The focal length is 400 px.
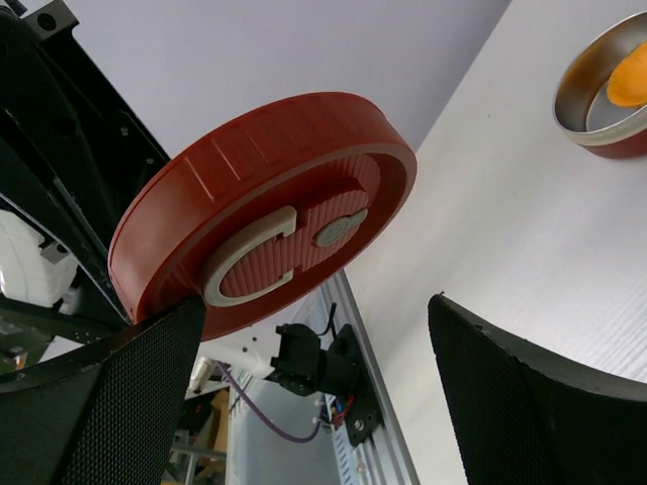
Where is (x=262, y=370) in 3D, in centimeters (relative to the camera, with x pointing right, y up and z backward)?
(-8.1, -16.5, -52.5)

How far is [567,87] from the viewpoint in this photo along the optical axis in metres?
0.380

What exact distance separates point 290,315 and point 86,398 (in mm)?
867

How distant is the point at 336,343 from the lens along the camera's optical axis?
26.82 inches

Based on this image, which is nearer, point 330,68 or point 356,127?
point 356,127

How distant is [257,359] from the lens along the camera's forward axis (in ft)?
1.703

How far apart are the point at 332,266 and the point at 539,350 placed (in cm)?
11.0

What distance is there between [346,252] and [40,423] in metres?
0.140

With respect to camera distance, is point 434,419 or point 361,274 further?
point 361,274

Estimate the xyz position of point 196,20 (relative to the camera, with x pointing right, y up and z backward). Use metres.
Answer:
(-0.199, 0.354, -0.616)

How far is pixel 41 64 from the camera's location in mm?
143

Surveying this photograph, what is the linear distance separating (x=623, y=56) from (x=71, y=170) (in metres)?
0.444

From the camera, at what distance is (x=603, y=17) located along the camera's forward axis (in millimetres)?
434

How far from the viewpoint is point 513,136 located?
1.624 feet

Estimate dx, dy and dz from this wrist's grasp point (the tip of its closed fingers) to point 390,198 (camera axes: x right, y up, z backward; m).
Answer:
(0.032, 0.040, -0.017)

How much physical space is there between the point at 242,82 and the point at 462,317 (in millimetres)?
655

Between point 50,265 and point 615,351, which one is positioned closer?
point 615,351

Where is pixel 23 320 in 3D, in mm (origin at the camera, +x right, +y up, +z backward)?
(-330, -82, -431)

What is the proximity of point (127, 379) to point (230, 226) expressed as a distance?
50 mm

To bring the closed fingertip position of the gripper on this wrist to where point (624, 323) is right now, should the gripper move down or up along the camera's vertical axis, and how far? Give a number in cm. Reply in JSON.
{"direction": "down", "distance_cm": 4.1}

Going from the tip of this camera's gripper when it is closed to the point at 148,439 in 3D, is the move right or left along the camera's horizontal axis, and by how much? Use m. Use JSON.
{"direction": "left", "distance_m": 0.041}

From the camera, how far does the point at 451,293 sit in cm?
49.7

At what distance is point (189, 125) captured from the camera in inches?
27.22

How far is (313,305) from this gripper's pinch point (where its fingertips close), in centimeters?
72.3

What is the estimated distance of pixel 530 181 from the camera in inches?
17.47

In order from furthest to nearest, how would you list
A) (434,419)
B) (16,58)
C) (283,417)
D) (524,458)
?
1. (283,417)
2. (434,419)
3. (16,58)
4. (524,458)

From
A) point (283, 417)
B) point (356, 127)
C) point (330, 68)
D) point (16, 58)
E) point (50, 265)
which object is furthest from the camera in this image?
point (283, 417)
